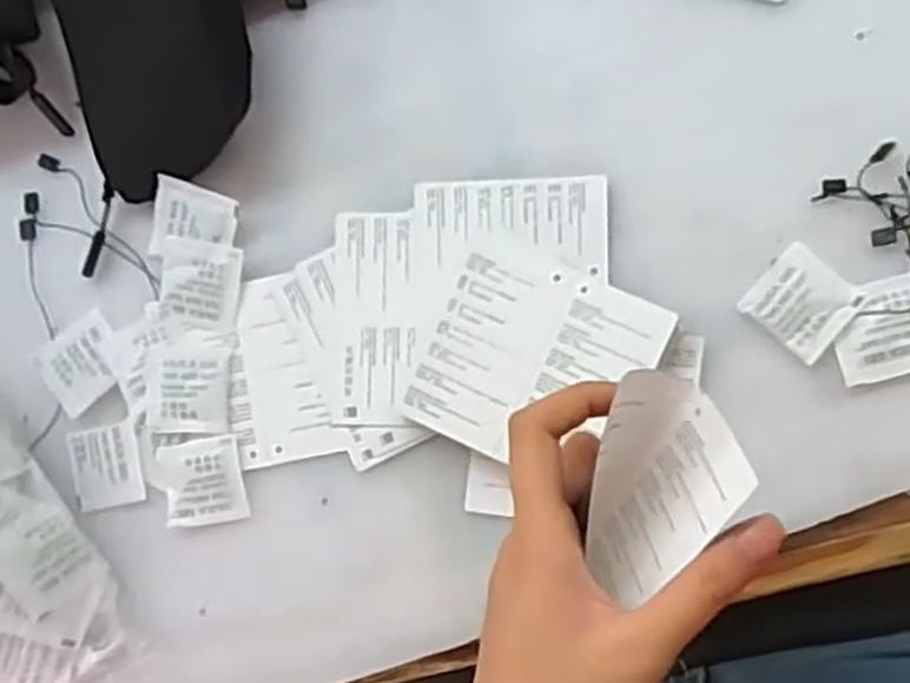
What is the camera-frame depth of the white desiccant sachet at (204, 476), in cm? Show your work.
Opposite edges: (197, 438), (211, 527)
True size across the line of sight ≈ 4.3 cm
Size in the image = √((211 − 197)² + (527 − 438)²) = 90 px
Focal length ≈ 920 px
Distance = focal length × true size / size in the image = 920 × 4.3 / 90 = 44.0 cm
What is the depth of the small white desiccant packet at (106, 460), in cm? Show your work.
Opposite edges: (98, 426), (114, 509)
True size across the line of sight ≈ 4.2 cm
Size in the image = √((114 − 98)² + (509 − 426)²) = 85 px
Distance = focal length × true size / size in the image = 920 × 4.2 / 85 = 45.5 cm
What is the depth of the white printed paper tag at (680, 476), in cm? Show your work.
Opposite edges: (638, 370), (636, 608)
True size across the line of sight ≈ 8.1 cm
Size in the image = √((638 − 636)² + (608 − 370)²) = 238 px
Distance = focal length × true size / size in the image = 920 × 8.1 / 238 = 31.3 cm
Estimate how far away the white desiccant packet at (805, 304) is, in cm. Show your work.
Opposite edges: (763, 272), (840, 335)
True size across the line of sight ≈ 4.4 cm
Size in the image = √((840 − 763)² + (335 − 272)²) = 99 px
Distance = focal length × true size / size in the image = 920 × 4.4 / 99 = 40.9 cm
